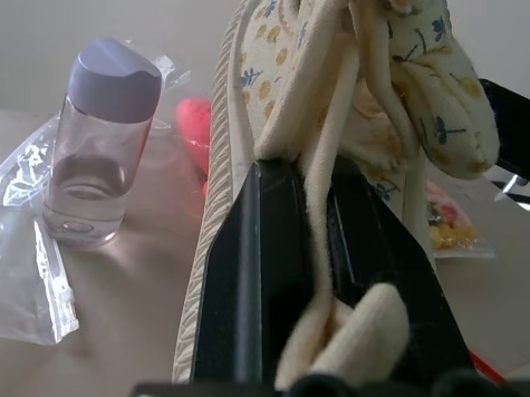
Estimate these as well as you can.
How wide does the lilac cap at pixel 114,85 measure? about 5.1 cm
